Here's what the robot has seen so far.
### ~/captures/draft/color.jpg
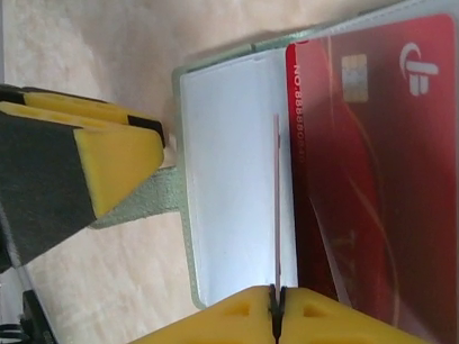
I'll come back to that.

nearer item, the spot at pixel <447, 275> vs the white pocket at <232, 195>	spot at pixel <447, 275>
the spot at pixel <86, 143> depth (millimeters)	165
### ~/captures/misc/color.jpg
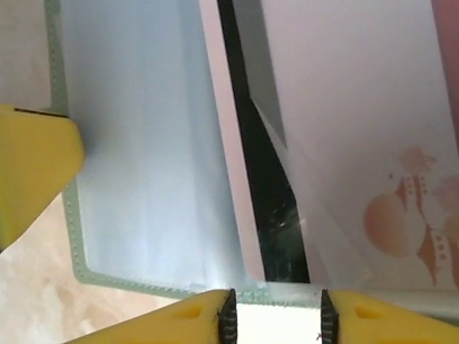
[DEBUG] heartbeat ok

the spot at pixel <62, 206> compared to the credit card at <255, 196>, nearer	credit card at <255, 196>
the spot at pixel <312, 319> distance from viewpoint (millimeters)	116
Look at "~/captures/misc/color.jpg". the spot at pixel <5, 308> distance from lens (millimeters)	195
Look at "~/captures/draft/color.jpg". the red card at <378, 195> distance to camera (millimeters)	95
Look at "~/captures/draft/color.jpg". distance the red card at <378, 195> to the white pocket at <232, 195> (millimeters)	67
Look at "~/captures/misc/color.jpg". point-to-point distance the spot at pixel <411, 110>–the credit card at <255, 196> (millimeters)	42
